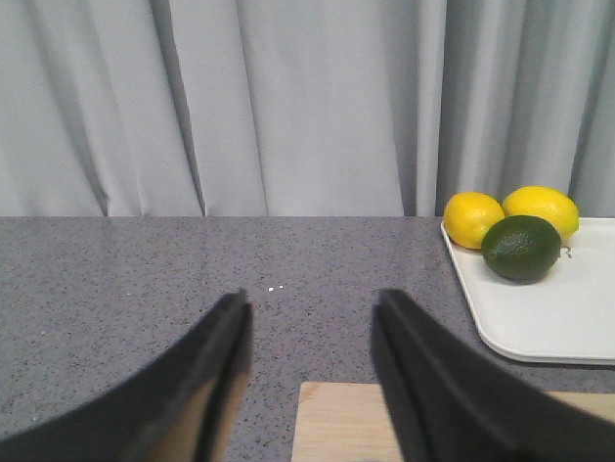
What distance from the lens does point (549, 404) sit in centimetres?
7.1

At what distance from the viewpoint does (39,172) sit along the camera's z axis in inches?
25.65

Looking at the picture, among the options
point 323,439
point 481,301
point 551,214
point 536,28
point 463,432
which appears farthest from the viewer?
point 536,28

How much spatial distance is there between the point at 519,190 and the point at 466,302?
0.186m

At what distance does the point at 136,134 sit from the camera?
2.012ft

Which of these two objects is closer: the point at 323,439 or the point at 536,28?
the point at 323,439

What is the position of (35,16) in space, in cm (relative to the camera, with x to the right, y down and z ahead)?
(-32.1, -25.3, 56.0)

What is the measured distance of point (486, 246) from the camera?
0.499m

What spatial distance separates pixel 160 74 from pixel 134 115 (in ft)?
0.204

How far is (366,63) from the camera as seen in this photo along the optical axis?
57.2 cm

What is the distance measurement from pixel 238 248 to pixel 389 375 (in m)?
0.497

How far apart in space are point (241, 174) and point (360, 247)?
0.188m

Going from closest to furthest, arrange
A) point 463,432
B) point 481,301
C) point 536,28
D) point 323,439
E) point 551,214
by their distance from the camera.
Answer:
point 463,432 → point 323,439 → point 481,301 → point 551,214 → point 536,28

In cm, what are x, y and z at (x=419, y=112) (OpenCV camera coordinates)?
(14.5, -15.4, 61.4)

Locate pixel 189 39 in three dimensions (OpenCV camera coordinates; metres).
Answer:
(-0.137, -0.222, 0.550)

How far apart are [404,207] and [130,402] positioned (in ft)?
2.067

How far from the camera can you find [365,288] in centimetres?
50.9

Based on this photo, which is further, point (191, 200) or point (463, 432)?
point (191, 200)

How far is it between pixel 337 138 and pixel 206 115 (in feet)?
0.554

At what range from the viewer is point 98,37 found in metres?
0.564

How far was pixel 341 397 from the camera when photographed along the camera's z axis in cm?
35.3

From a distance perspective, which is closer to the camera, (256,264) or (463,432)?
(463,432)

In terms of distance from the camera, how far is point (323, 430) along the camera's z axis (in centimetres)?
32.9
